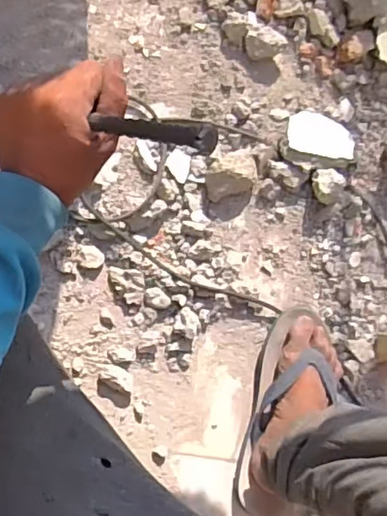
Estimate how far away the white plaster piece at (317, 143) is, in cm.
79.9
